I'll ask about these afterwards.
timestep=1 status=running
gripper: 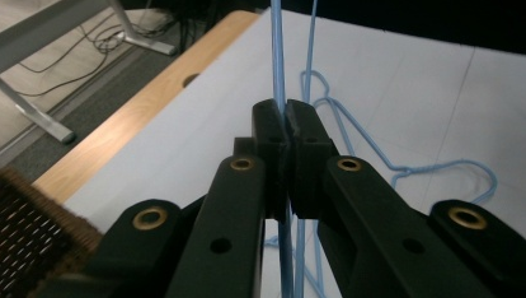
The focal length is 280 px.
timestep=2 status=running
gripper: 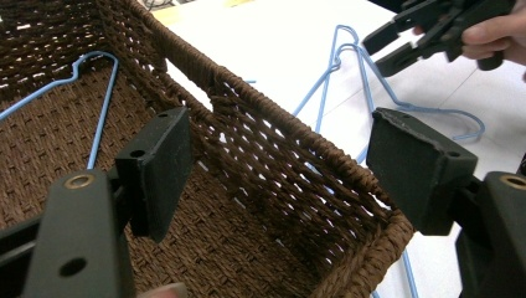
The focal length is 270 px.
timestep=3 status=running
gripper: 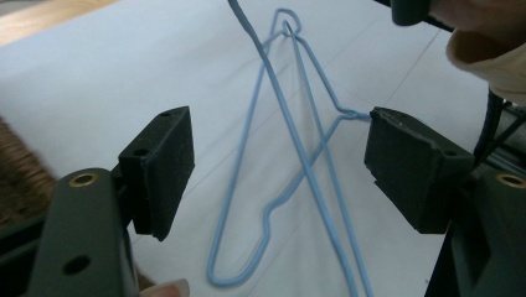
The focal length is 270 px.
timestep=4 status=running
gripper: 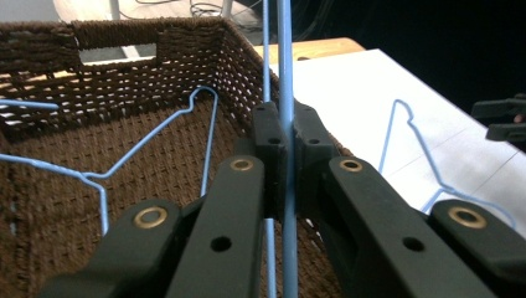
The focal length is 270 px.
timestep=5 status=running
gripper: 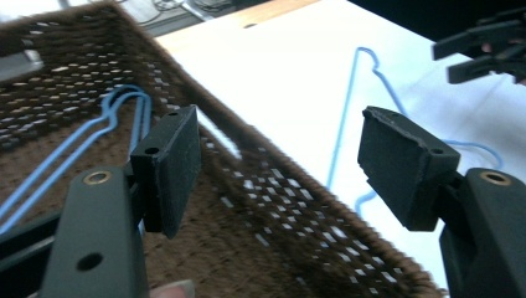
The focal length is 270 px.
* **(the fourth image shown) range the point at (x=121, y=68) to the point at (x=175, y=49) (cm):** 6.8
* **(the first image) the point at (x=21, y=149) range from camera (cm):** 136.2
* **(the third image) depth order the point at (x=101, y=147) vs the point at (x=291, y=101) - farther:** point at (x=291, y=101)
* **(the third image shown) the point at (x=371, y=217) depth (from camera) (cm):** 24.4
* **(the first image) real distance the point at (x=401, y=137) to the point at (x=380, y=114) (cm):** 4.8
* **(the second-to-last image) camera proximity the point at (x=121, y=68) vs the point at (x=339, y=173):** point at (x=339, y=173)
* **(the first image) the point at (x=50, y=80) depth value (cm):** 167.8
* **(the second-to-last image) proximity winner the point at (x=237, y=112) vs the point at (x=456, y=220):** point at (x=456, y=220)
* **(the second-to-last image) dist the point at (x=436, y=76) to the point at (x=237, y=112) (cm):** 105.4
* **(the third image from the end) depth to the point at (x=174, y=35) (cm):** 36.2
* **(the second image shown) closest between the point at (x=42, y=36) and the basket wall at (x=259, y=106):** basket wall at (x=259, y=106)
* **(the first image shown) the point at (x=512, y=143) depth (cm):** 34.1
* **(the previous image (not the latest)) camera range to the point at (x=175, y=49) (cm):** 33.2
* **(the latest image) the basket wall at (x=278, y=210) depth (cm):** 21.1
